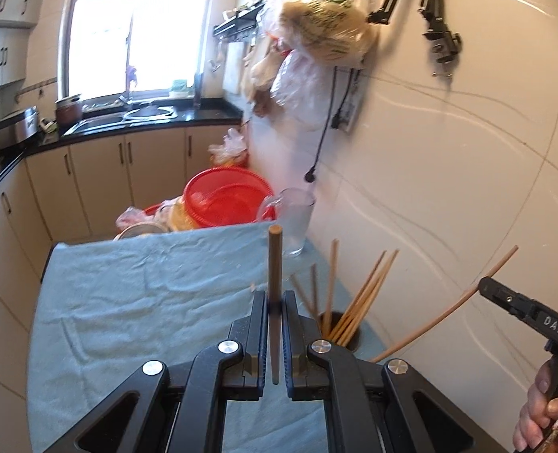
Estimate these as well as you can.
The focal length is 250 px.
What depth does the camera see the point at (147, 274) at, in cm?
about 47.1cm
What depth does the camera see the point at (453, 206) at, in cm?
about 38.6cm
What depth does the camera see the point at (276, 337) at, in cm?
about 11.9cm
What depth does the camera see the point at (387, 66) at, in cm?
about 44.9cm
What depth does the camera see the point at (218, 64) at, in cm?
about 143.2cm
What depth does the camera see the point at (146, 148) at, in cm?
about 123.7cm
